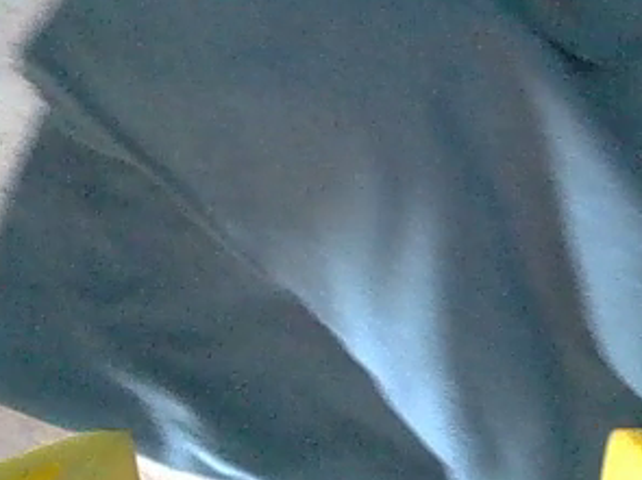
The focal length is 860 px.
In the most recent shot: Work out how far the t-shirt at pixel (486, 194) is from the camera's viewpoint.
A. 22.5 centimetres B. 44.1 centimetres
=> A
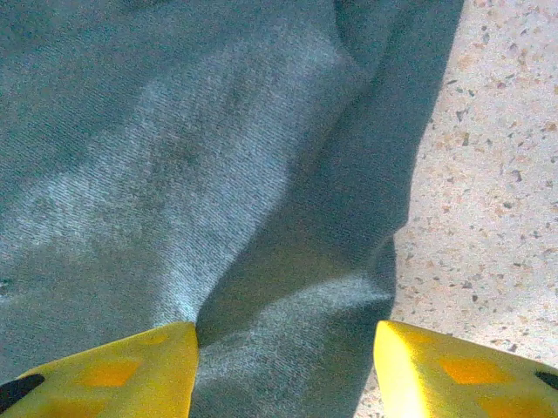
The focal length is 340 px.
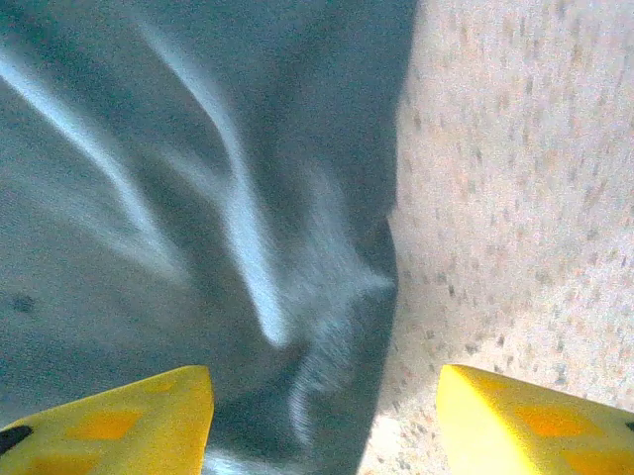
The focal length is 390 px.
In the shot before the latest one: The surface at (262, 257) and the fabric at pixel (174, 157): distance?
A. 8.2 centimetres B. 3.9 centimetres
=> B
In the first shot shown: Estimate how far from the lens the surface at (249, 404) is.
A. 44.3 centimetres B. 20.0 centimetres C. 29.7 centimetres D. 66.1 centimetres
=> C
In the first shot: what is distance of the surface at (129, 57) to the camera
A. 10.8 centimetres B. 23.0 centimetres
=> B
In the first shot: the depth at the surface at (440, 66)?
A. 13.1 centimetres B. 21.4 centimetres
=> B
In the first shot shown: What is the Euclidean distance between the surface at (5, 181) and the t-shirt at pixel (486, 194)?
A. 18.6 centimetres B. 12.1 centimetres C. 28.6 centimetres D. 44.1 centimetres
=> A
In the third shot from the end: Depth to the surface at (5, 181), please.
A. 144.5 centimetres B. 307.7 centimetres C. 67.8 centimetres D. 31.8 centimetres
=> D
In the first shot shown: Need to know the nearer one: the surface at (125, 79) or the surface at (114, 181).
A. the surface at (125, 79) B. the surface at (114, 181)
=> A
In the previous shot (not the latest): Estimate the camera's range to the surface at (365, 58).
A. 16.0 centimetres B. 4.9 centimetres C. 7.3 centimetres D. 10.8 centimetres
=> D
